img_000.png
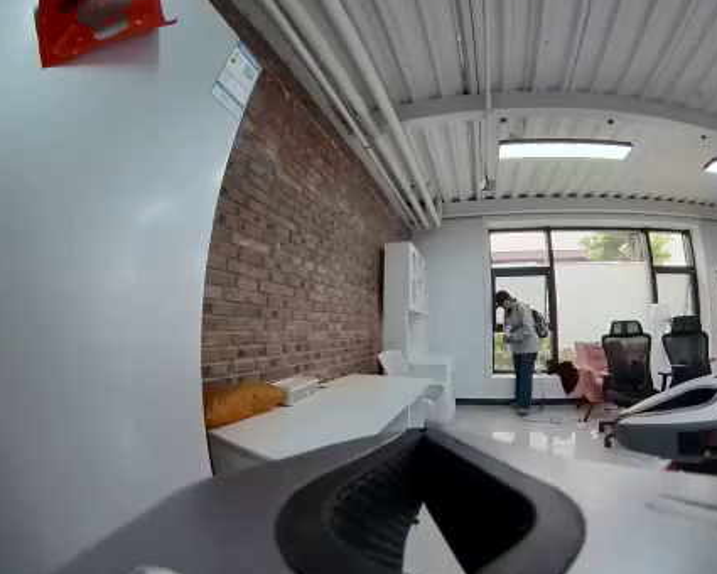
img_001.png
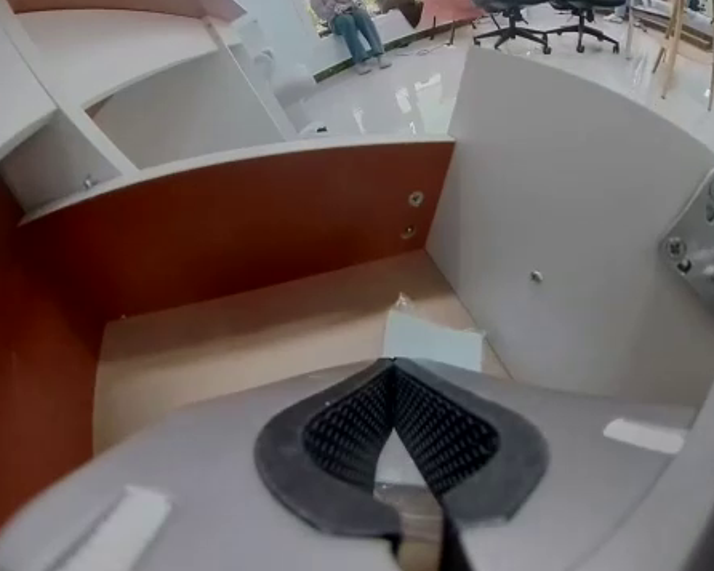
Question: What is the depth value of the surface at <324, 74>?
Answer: Approximately 199 cm.

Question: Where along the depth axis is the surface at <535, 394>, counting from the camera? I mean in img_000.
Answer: That's 268 cm.

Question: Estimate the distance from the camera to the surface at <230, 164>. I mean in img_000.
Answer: Estimated at 103 cm.

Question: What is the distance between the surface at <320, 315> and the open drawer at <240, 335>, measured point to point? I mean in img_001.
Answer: ~6 cm

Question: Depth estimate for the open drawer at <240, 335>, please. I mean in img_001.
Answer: Close to 16 cm.

